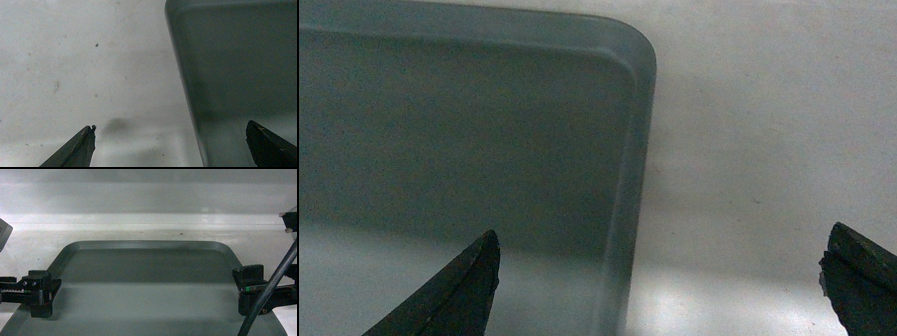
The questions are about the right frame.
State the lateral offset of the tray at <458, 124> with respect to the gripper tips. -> left 8.3 cm
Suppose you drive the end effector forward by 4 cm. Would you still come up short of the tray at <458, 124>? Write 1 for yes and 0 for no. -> 1
